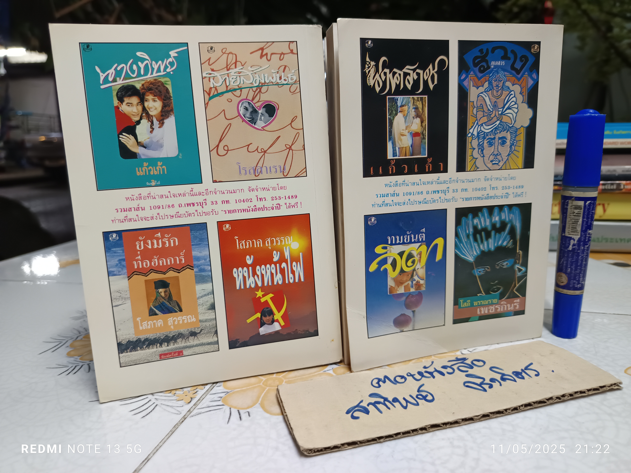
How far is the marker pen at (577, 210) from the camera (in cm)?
26.6
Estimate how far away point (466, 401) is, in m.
0.224
